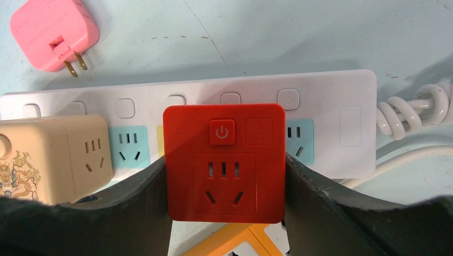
**The red plug at <224, 138>: nearer than 1 inch to the end effector's fingertips?
A: No B: Yes**
A: No

